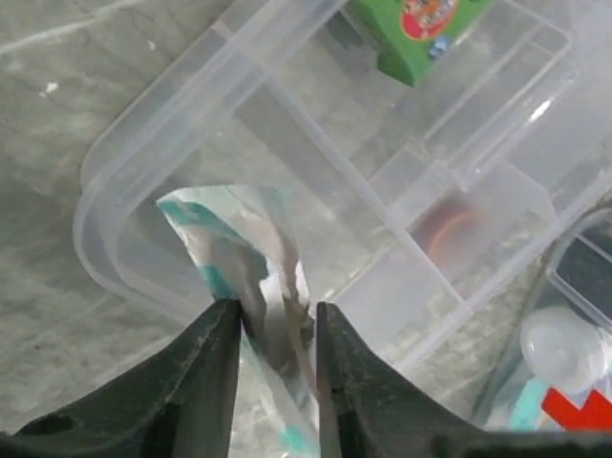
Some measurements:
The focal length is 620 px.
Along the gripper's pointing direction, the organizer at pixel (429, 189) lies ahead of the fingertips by 7.2 centimeters.
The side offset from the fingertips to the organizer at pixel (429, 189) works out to 4.3 centimeters right.
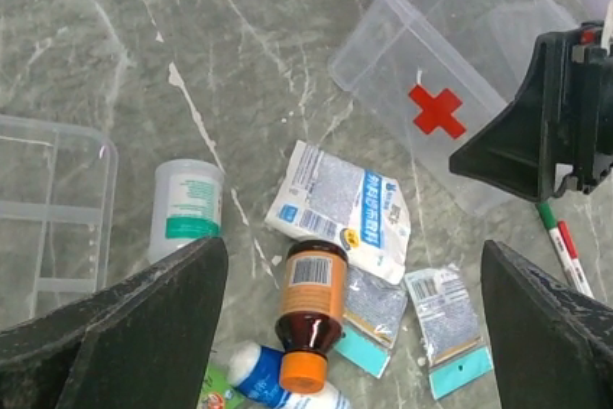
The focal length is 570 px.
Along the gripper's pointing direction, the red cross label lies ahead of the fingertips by 26.7 centimeters.
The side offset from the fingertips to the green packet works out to 9.6 centimeters left.
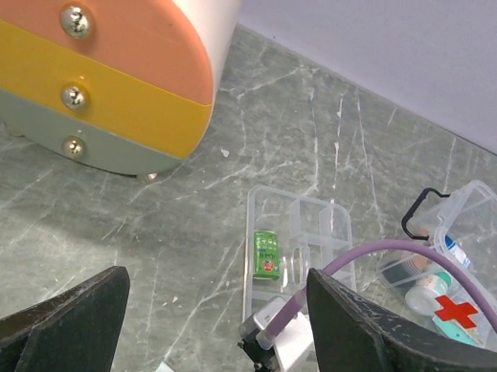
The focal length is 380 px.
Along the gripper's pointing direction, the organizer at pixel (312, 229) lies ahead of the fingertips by 26.5 centimeters.
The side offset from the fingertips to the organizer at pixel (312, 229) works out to 11.0 centimeters right.
